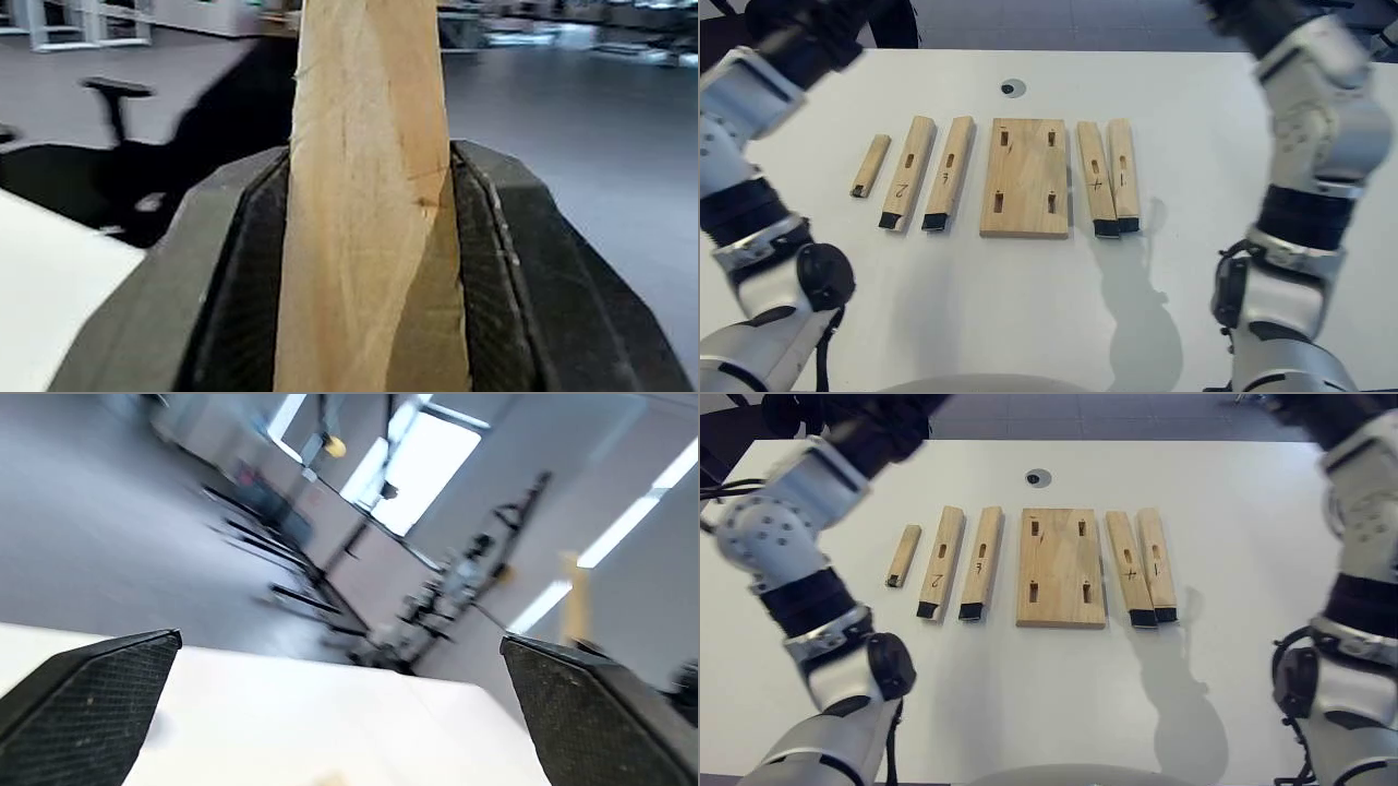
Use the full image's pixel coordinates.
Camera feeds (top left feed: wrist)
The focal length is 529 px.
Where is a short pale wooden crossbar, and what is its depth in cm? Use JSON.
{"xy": [371, 39], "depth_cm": 10.6}
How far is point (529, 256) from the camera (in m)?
0.063
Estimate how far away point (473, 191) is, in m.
0.083
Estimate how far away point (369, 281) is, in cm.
8.8
